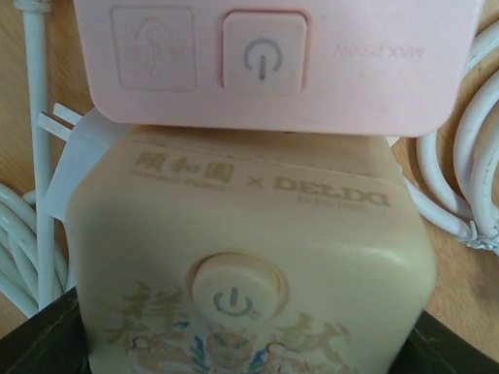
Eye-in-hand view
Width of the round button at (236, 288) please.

About 13 mm

